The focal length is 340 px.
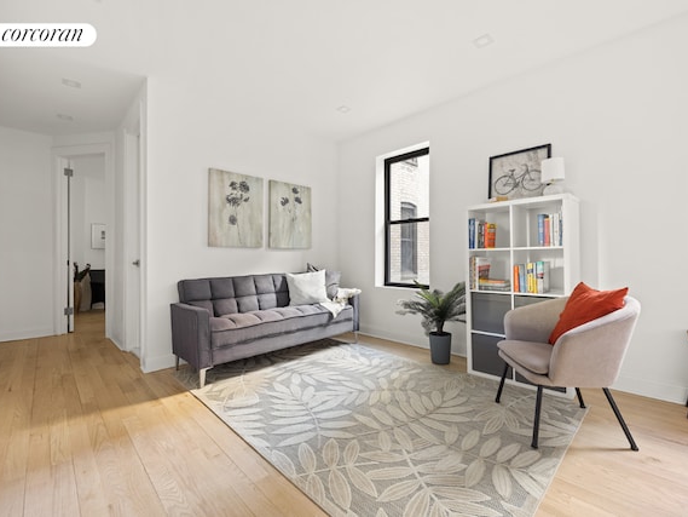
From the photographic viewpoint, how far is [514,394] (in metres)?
2.54

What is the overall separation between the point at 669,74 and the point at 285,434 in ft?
11.7

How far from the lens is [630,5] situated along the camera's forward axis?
2.27m

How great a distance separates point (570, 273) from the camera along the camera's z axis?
2.54 meters

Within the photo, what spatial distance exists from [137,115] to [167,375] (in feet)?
8.34

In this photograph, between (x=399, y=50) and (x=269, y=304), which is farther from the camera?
(x=269, y=304)

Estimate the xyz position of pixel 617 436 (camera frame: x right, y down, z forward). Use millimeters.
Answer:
(1575, 1023, 1941)

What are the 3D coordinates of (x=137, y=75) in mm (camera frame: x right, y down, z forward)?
(-1851, -1639, 3124)

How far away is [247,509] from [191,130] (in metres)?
3.29

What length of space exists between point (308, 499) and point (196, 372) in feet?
6.60

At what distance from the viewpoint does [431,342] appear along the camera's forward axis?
3325mm

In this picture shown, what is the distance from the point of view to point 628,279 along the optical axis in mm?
2555

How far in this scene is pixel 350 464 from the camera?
1.72m

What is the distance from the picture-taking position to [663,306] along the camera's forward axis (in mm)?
2411

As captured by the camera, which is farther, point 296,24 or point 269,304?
point 269,304

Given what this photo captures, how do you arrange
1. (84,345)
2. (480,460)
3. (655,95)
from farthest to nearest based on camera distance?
(84,345)
(655,95)
(480,460)

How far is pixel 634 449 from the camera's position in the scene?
1.80 metres

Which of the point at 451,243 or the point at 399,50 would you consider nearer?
the point at 399,50

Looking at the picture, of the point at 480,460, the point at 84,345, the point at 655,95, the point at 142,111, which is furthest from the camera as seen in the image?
the point at 84,345

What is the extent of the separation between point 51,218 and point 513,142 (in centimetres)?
564

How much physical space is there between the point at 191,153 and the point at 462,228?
9.44 ft

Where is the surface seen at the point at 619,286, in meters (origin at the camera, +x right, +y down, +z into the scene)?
(2.12, 0.21, 2.59)

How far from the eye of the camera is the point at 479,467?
5.51 ft
